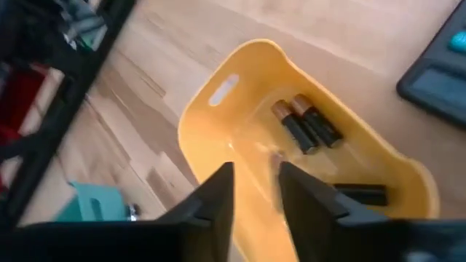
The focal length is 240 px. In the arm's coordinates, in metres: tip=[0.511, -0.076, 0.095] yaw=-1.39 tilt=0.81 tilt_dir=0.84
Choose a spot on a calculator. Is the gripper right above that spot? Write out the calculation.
Calculator: at (431, 86)
Where the gripper would land: (315, 181)
Offset right in the image ≈ 0.077 m
Offset up in the image ≈ 0.047 m
Image right, in the arm's axes = (cos(yaw), sin(yaw)) = (cos(-1.39), sin(-1.39)) = (0.180, -0.984)
Image up, in the arm's axes = (-sin(yaw), cos(yaw)) = (0.984, 0.180)
Move = offset right × image right + offset up × image up = 0.077 × (0.180, -0.984) + 0.047 × (0.984, 0.180) = (0.060, -0.067) m
Target = tip + move = (0.511, -0.076) + (0.060, -0.067) = (0.571, -0.143) m
Distance to move = √(0.060² + (-0.067)²) = 0.090 m
Lined up (within 0.02 m)? 0.090 ≥ 0.02, so no
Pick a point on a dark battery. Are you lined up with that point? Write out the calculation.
Dark battery: at (304, 138)
Where the gripper would land: (315, 181)
Offset right in the image ≈ -0.001 m
Offset up in the image ≈ 0.032 m
Image right, in the arm's axes = (cos(yaw), sin(yaw)) = (cos(-1.39), sin(-1.39)) = (0.180, -0.984)
Image up, in the arm's axes = (-sin(yaw), cos(yaw)) = (0.984, 0.180)
Move = offset right × image right + offset up × image up = -0.001 × (0.180, -0.984) + 0.032 × (0.984, 0.180) = (0.031, 0.007) m
Target = tip + move = (0.511, -0.076) + (0.031, 0.007) = (0.542, -0.069) m
Distance to move = √(0.031² + 0.007²) = 0.032 m
Lined up (within 0.02 m)? 0.032 ≥ 0.02, so no
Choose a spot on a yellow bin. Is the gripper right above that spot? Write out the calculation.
Yellow bin: at (231, 131)
Where the gripper would land: (315, 181)
Offset right in the image ≈ -0.073 m
Offset up in the image ≈ 0.049 m
Image right, in the arm's axes = (cos(yaw), sin(yaw)) = (cos(-1.39), sin(-1.39)) = (0.180, -0.984)
Image up, in the arm's axes = (-sin(yaw), cos(yaw)) = (0.984, 0.180)
Move = offset right × image right + offset up × image up = -0.073 × (0.180, -0.984) + 0.049 × (0.984, 0.180) = (0.035, 0.081) m
Target = tip + move = (0.511, -0.076) + (0.035, 0.081) = (0.546, 0.005) m
Distance to move = √(0.035² + 0.081²) = 0.088 m
Lined up (within 0.02 m)? 0.088 ≥ 0.02, so no
